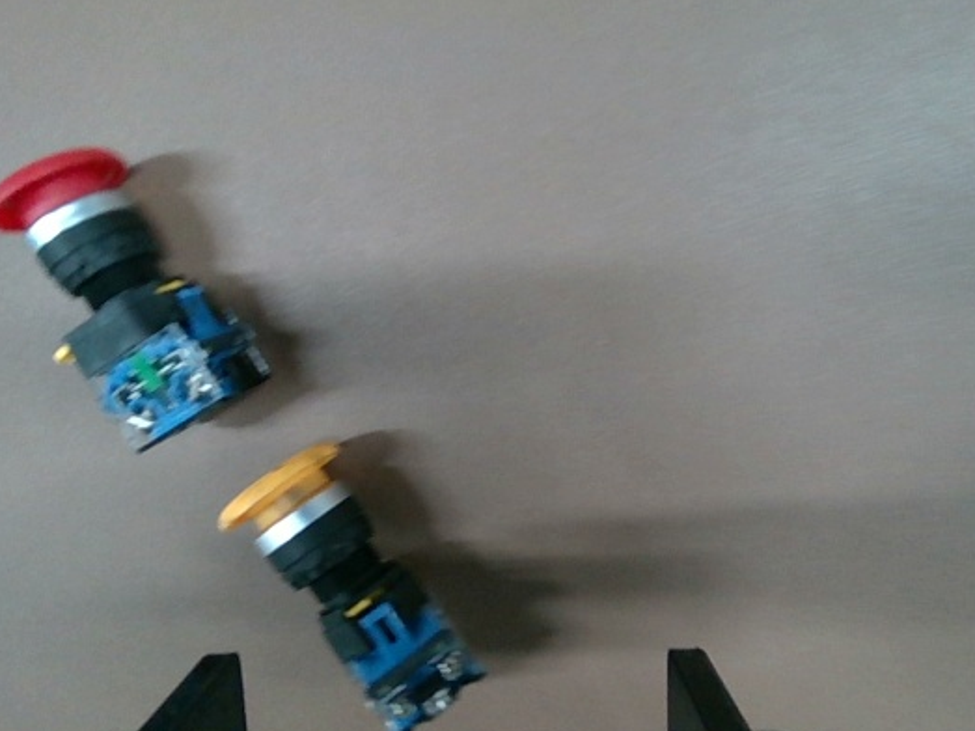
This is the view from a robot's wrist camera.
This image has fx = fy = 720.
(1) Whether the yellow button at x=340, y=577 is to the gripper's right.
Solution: no
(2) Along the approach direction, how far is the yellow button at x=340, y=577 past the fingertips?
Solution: Looks like 30 mm.
